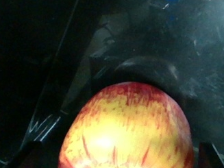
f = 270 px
If the end effector wanted to touch the red-and-yellow apple at (120, 129), how should it shift along each of its own axes?
=> right: 0.3 cm, up: 3.5 cm and back: 4.5 cm
